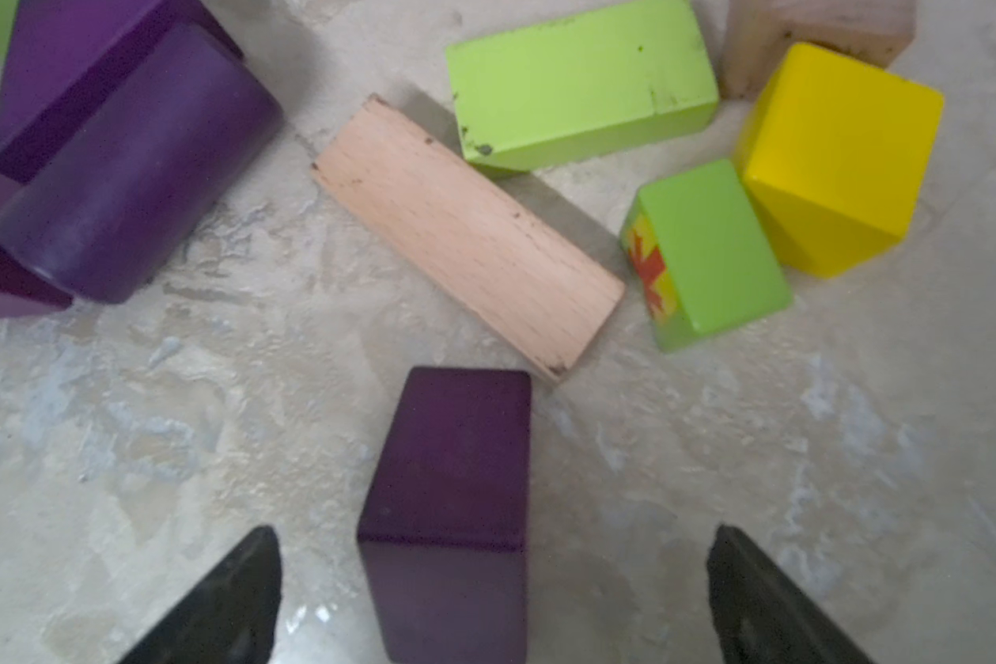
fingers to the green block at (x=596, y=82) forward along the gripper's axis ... 67 millimetres
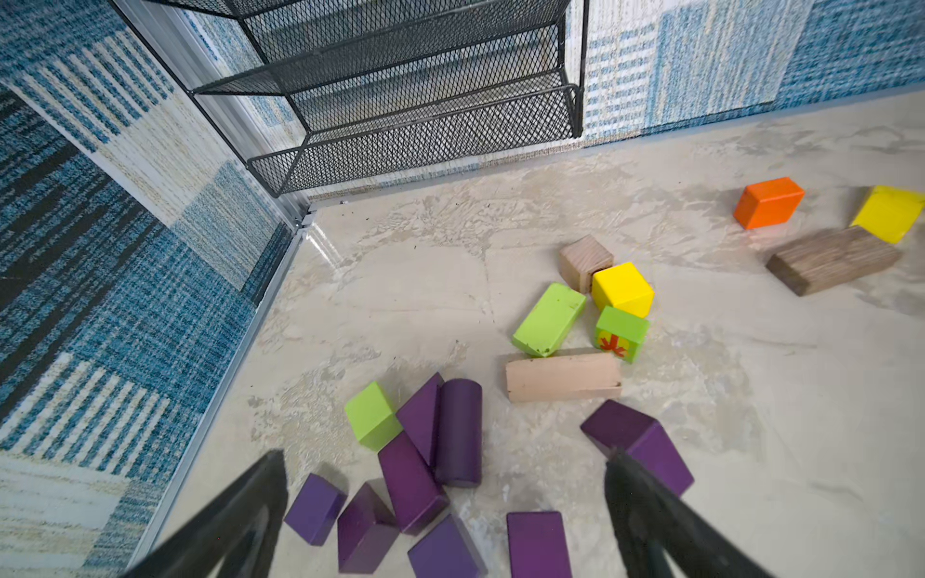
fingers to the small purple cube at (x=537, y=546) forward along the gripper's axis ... 27 millimetres
